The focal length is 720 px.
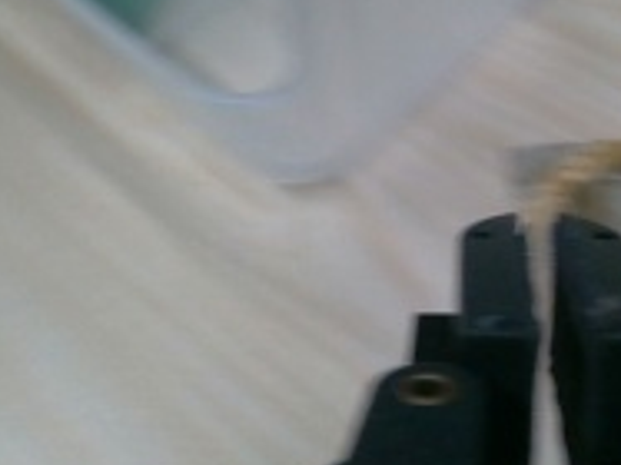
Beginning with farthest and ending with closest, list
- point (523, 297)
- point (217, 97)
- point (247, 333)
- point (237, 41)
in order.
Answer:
1. point (237, 41)
2. point (247, 333)
3. point (217, 97)
4. point (523, 297)

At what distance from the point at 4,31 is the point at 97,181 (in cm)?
7.6

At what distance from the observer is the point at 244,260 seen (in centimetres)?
20.7

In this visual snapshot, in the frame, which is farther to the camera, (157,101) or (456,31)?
(157,101)

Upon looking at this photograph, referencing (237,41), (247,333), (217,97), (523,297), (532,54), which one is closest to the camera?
(523,297)

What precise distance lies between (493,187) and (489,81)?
39mm

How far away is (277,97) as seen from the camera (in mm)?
178

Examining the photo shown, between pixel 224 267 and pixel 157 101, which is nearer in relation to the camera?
pixel 224 267

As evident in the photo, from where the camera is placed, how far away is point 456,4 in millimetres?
203

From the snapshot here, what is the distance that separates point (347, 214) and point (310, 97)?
37 millimetres

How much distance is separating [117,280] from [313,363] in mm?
61

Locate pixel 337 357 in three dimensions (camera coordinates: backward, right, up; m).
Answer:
(-0.188, 0.007, -0.032)

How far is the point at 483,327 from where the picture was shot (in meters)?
0.075

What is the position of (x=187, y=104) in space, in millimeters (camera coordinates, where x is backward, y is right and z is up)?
(-233, -36, 39)

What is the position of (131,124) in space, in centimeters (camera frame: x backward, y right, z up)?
(-23.8, -5.3, 3.3)

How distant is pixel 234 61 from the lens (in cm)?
24.2

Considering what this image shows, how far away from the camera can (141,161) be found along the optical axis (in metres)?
0.230

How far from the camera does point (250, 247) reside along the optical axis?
0.683 ft

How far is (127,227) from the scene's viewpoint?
0.720 ft

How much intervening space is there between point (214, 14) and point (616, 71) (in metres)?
0.135

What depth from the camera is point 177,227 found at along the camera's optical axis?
0.216m

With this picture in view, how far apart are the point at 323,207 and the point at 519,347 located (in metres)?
0.140

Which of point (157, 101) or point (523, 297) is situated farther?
point (157, 101)
